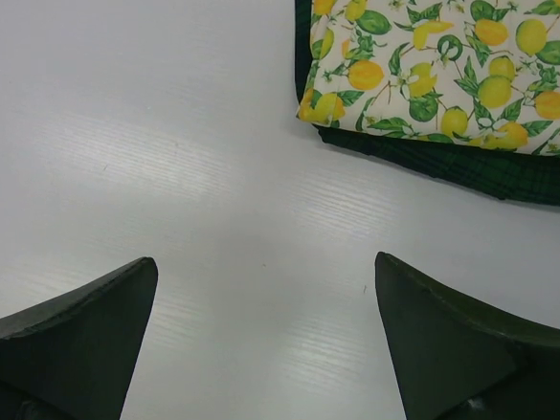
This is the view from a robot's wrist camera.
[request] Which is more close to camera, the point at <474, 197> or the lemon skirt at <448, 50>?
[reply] The lemon skirt at <448, 50>.
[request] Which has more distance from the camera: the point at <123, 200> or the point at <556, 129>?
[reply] The point at <123, 200>.
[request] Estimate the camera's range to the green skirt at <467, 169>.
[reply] 0.302 m.
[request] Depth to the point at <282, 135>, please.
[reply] 0.331 m.
